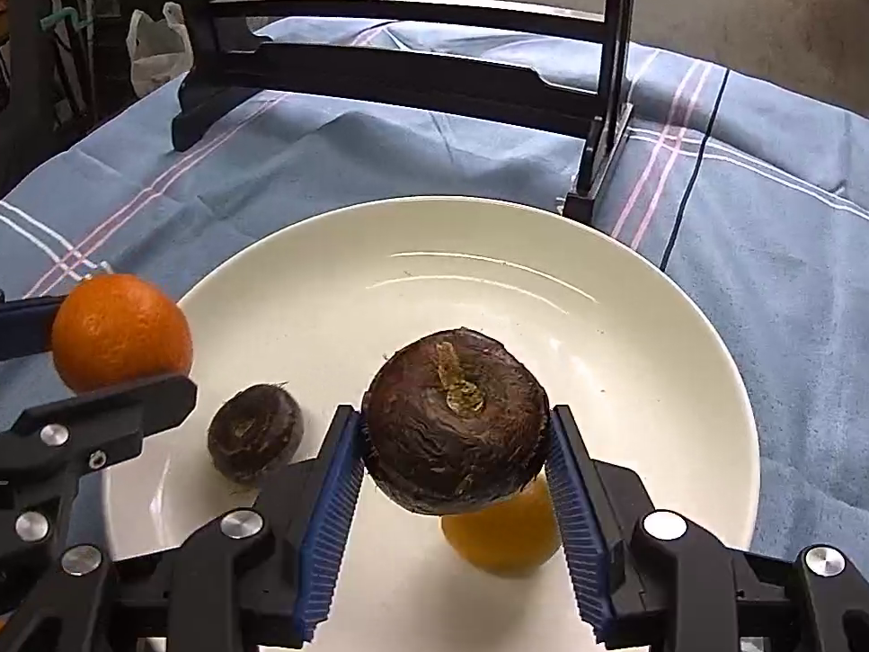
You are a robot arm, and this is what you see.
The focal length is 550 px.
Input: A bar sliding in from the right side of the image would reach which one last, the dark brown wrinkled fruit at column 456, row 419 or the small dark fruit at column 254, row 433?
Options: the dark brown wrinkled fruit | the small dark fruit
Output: the small dark fruit
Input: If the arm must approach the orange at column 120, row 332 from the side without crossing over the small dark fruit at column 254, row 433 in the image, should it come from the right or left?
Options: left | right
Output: left
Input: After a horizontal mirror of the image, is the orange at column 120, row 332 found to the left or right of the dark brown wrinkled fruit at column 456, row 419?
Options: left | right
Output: right
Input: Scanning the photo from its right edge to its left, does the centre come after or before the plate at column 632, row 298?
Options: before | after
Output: after
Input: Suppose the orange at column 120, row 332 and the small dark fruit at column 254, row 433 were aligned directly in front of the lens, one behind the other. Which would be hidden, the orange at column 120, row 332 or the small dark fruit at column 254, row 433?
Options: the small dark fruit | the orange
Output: the small dark fruit
